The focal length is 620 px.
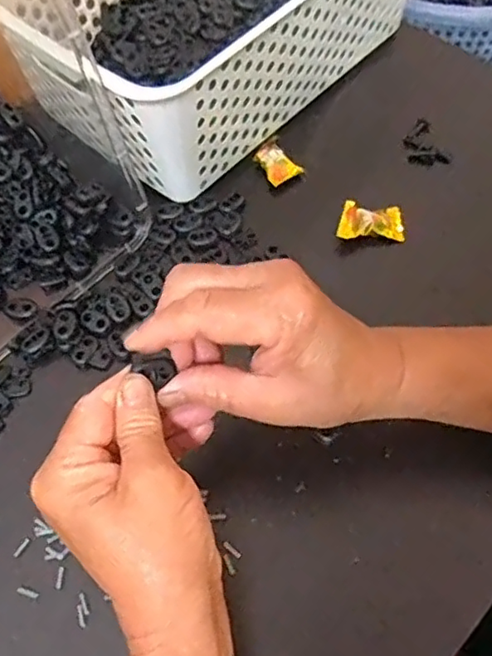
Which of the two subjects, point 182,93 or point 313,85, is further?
point 313,85

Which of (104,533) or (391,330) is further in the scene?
(391,330)

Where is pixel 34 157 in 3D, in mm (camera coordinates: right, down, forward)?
(-147, -118, 429)

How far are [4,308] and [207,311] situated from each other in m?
0.210

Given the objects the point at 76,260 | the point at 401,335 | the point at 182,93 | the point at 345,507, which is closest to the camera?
the point at 401,335

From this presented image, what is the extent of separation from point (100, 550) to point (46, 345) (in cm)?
18.8

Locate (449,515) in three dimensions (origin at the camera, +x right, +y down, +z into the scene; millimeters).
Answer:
(150, 139, 457)

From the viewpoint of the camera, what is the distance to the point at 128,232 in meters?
0.432

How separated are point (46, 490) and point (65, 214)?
0.228m

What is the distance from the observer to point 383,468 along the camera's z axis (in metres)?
0.466

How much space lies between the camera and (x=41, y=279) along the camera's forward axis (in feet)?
1.371

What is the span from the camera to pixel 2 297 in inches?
16.27

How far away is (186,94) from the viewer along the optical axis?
369 mm

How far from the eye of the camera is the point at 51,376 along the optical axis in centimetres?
39.1

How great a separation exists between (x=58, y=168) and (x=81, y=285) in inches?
3.37

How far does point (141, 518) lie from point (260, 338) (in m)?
0.086

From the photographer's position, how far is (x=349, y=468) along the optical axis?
468mm

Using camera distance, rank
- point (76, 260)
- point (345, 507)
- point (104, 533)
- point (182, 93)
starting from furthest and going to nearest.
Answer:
point (345, 507) → point (76, 260) → point (182, 93) → point (104, 533)

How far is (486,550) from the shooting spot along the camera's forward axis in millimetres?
447

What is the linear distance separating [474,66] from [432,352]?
1.109 ft

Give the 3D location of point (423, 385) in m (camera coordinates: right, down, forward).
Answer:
(0.083, 0.027, 0.292)

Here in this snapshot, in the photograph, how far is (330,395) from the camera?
271mm

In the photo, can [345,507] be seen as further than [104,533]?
Yes
